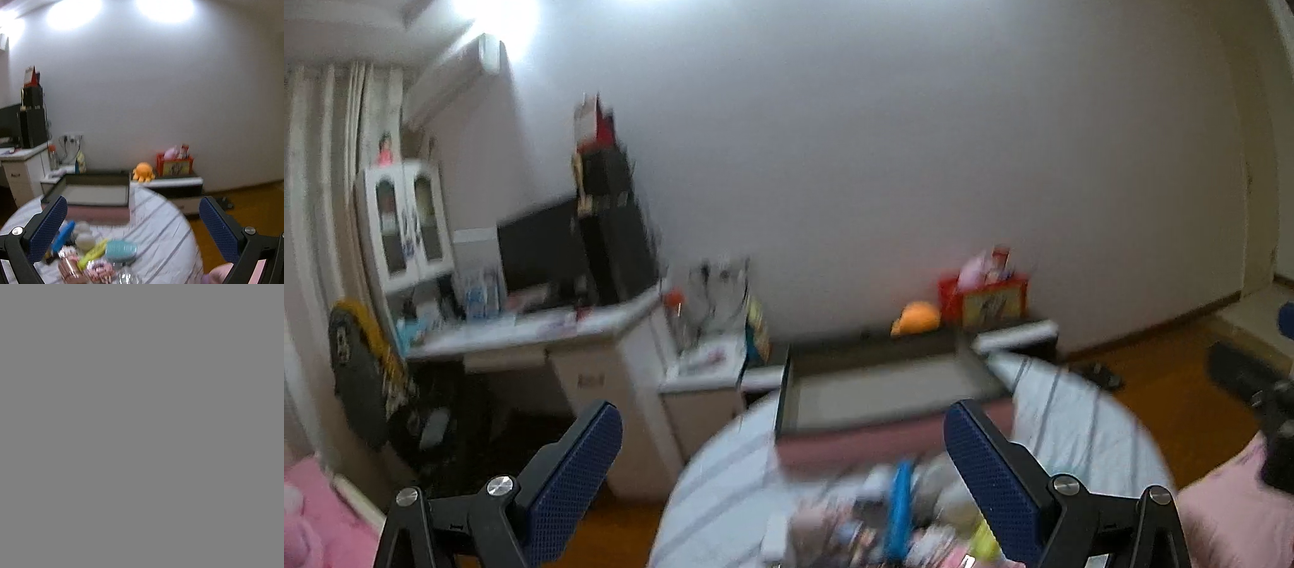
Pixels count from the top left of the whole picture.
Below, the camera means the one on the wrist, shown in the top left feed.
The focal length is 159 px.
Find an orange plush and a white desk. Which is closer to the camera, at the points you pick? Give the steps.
Orange plush: at (143, 173), depth ≈ 129.7 cm
White desk: at (15, 159), depth ≈ 101.9 cm
Depths: 101.9 < 129.7
Closer: white desk
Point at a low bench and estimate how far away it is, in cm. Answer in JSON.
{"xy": [168, 182], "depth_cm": 127.7}
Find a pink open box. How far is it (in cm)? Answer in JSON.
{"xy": [94, 195], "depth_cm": 54.2}
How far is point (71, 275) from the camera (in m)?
0.198
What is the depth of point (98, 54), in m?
1.296
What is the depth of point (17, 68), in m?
1.303
